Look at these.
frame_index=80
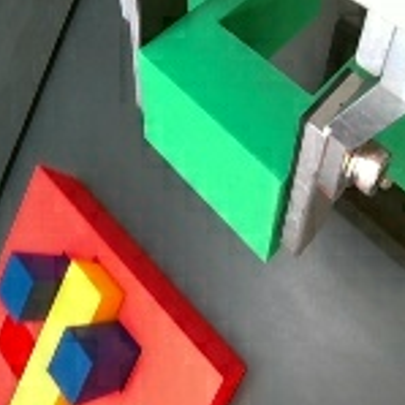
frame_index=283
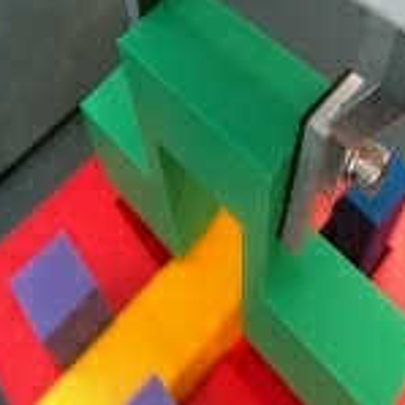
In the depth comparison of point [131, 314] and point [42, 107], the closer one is point [131, 314].
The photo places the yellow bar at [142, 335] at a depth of 20.1 centimeters.
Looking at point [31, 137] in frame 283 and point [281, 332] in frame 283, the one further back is point [31, 137] in frame 283.
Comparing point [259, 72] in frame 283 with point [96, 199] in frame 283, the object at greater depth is point [96, 199] in frame 283.
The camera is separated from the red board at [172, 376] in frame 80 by 31.6 centimeters.
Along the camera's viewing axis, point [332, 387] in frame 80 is 31.7 centimeters out.
